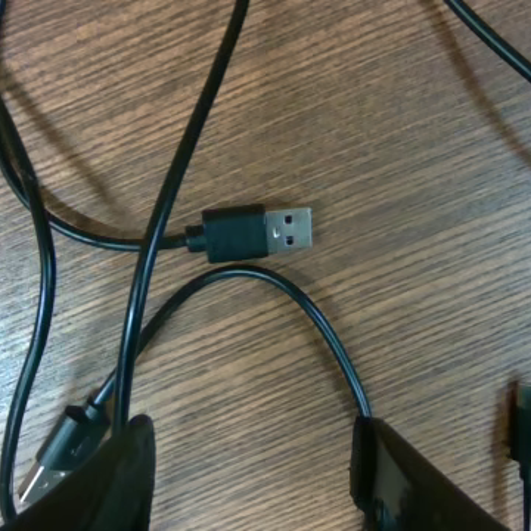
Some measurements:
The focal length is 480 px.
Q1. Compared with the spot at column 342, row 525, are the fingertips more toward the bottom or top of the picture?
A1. The fingertips are nearer the top of the picture than the spot at column 342, row 525.

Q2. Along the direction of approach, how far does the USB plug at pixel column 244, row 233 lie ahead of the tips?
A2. 5.0 cm.

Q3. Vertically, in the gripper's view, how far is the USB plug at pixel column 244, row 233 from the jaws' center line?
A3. You need 2.5 cm up.

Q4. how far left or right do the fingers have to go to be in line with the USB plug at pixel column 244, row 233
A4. That's 0.5 cm to the left.

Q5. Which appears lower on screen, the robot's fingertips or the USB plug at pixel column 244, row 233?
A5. In the photo, the robot's fingertips appear lower than the USB plug at pixel column 244, row 233.

